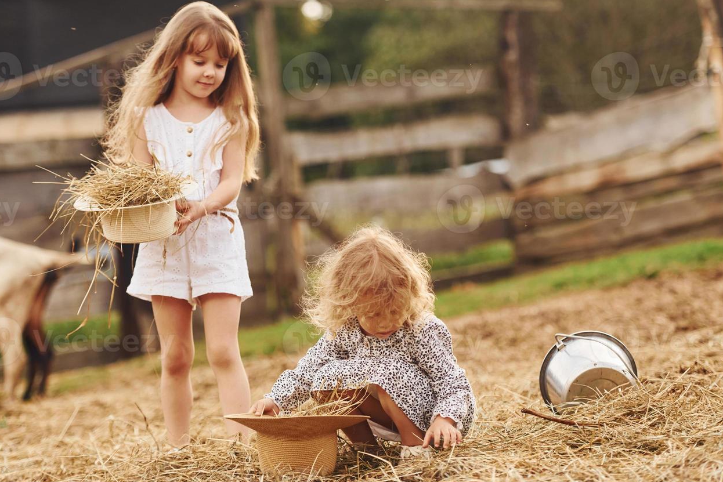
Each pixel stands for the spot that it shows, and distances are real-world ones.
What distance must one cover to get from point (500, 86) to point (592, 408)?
6312mm

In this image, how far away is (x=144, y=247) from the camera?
3133 mm

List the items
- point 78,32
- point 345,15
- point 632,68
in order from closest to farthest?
1. point 78,32
2. point 632,68
3. point 345,15

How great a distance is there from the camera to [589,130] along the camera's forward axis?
8059 mm

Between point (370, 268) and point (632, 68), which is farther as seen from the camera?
point (632, 68)

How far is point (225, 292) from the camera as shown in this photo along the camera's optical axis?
3.11 metres

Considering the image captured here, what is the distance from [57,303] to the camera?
26.1ft

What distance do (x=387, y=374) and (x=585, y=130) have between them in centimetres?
616

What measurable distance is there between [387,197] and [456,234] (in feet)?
2.83

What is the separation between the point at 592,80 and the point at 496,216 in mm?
8318

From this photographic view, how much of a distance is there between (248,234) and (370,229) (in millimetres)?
4696

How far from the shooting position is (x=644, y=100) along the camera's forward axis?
7845mm

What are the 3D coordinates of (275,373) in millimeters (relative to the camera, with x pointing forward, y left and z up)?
(5167, 585, -907)

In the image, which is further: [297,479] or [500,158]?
[500,158]

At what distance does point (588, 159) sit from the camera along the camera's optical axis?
8104 millimetres

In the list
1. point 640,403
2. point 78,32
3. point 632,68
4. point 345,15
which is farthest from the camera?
point 345,15

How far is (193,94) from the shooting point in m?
3.15

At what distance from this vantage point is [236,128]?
3.23 meters

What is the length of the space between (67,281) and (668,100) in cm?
653

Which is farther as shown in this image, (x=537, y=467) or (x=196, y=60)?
(x=196, y=60)

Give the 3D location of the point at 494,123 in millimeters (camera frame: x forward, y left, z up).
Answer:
(8578, -1510, 1330)

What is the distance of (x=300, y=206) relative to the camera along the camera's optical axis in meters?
7.61

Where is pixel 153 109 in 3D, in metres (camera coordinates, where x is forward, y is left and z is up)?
(3.22, 0.89, 0.56)
